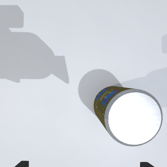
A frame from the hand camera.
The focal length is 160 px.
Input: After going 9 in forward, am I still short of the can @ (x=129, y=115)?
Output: no
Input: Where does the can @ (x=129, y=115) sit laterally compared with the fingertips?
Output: 6.3 cm right
